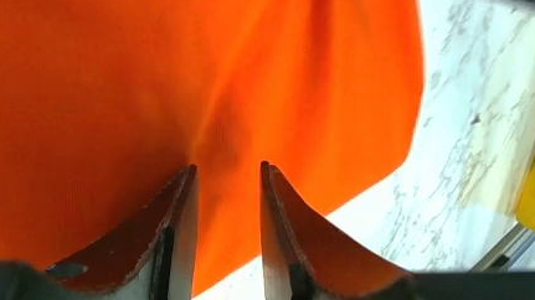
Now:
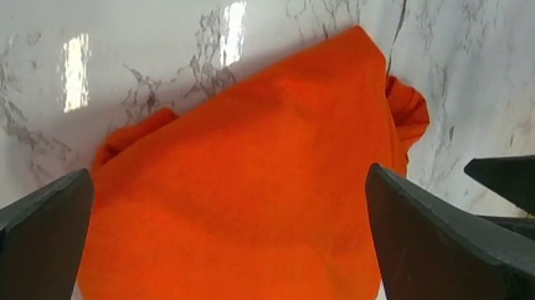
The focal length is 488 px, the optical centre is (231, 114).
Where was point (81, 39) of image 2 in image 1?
out of view
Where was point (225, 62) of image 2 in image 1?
out of view
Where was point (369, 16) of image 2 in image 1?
out of view
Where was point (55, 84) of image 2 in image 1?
out of view
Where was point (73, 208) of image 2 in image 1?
on the gripper
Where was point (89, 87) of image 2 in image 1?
out of view
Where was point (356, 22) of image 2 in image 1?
out of view
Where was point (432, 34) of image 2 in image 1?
out of view
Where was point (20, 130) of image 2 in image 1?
out of view
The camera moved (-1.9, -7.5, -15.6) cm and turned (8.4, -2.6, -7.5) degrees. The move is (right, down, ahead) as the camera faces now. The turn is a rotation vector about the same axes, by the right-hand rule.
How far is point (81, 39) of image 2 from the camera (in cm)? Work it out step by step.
Match in image 1: out of view, so can't triangulate
Depth by eye ≈ 21.2 cm
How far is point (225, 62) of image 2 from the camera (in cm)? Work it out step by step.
Match in image 1: out of view, so can't triangulate
Depth by eye ≈ 26.0 cm
